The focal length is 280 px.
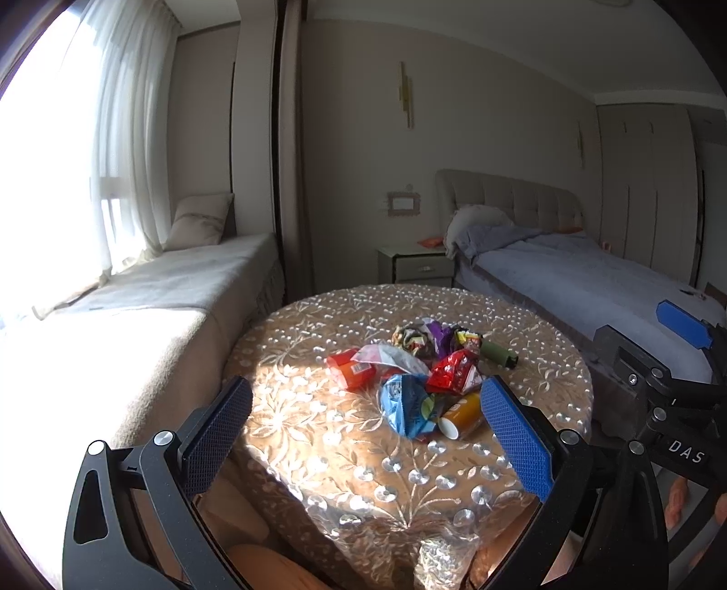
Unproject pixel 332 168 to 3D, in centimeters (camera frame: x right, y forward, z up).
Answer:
(-23.3, 188.6, 100.5)

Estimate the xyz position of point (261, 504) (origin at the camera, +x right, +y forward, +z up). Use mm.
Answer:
(-174, 359, -338)

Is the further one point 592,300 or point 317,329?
point 592,300

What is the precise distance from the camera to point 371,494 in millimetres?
257

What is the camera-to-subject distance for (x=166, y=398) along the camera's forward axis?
0.26m

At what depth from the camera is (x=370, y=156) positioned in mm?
1914

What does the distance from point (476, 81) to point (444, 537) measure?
9.631 ft

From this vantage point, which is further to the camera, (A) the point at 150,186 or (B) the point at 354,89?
(B) the point at 354,89

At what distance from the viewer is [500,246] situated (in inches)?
68.47

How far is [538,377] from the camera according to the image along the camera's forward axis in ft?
1.39

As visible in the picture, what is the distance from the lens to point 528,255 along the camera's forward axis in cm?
152.3

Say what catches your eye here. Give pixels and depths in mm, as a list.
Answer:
- white nightstand (416,263): 1866 mm
- green lighter-like tube (498,353): 481 mm
- red wrapper (455,372): 344 mm
- blue wrapper (407,404): 323 mm
- round table (318,445): 328 mm
- blue-grey cover (591,282): 1056 mm

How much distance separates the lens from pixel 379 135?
6.114 ft

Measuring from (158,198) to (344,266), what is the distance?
1.46 metres

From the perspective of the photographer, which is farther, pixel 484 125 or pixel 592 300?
pixel 484 125

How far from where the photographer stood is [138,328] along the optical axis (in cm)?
38.7

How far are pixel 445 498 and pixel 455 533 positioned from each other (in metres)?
0.05

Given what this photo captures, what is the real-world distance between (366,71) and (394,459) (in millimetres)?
2423
